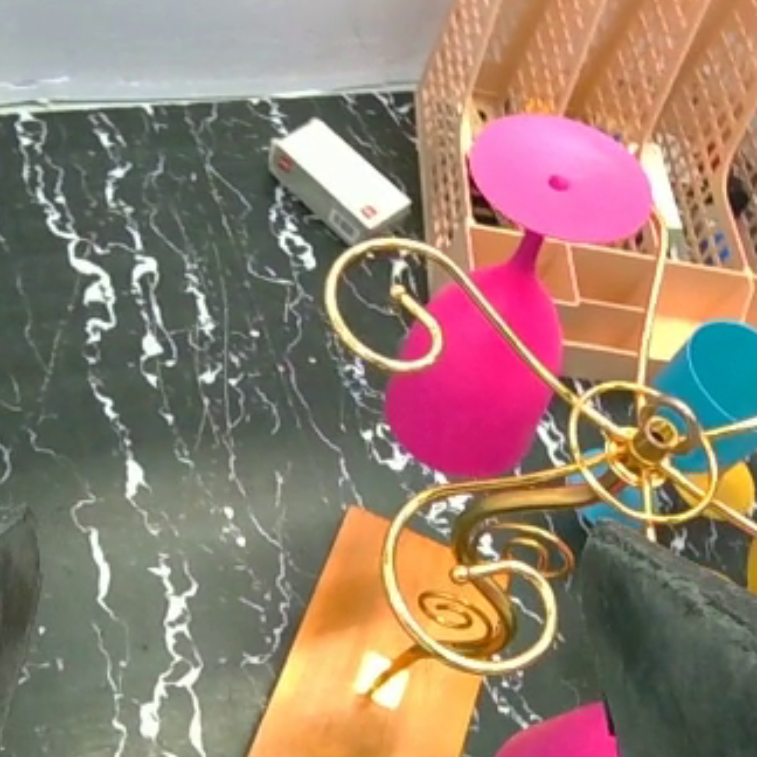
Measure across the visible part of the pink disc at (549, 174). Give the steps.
Real size ≈ 7.3 cm
Opposite edges: (473, 149), (650, 208)
Size in the image = √((650 - 473)² + (208 - 149)²) = 187 px
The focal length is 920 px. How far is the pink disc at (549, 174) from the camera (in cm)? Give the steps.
Distance from the camera = focal length · real size / size in the image = 920 · 7.3 / 187 = 35.9 cm
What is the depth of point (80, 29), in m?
0.75
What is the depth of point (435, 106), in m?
0.83
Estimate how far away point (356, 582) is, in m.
0.59
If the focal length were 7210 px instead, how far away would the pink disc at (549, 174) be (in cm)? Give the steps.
Distance from the camera = focal length · real size / size in the image = 7210 · 7.3 / 187 = 281.5 cm
